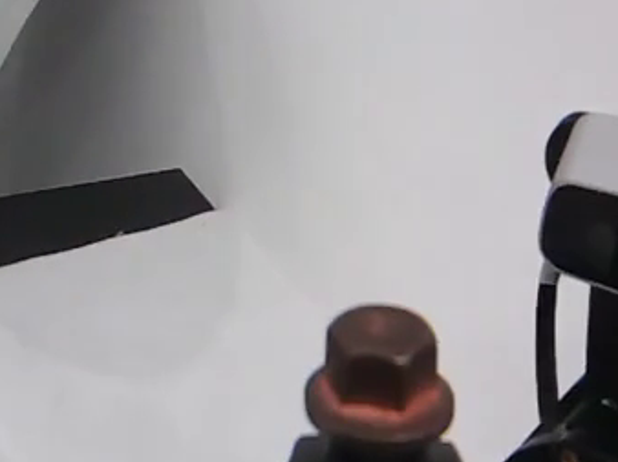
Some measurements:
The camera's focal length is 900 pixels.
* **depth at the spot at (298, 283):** 66.8 cm.
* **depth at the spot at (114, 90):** 72.7 cm.
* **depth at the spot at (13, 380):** 48.8 cm.
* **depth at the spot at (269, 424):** 56.4 cm.
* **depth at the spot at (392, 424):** 9.8 cm.
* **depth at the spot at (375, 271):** 63.0 cm.
